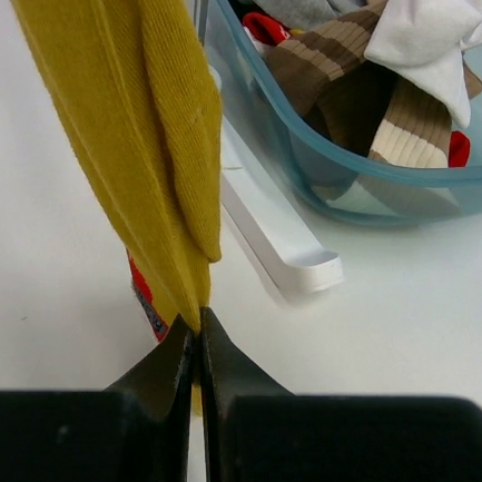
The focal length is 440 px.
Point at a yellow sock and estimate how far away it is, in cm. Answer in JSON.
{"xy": [121, 64], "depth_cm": 8.1}
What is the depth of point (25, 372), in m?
0.203
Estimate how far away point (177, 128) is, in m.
0.091
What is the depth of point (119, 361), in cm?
21.3
